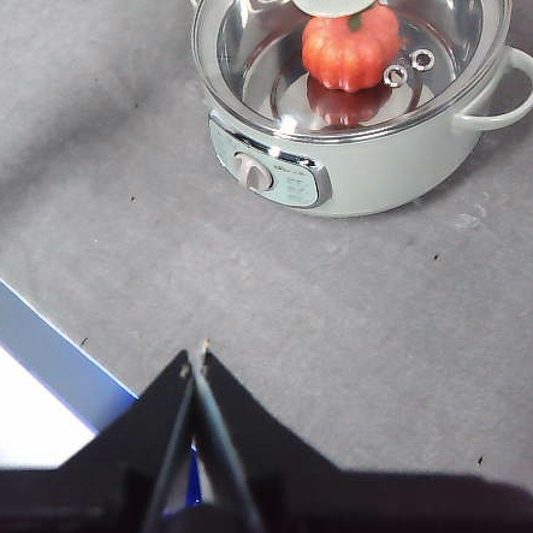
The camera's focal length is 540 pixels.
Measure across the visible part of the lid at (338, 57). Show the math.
Actual size ≈ 23.0 cm
Opposite edges: (195, 57), (498, 57)
Size in the image = 498 - 195 = 303 px
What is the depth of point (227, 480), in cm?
8.7
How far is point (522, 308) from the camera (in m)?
0.439
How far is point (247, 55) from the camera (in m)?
0.528
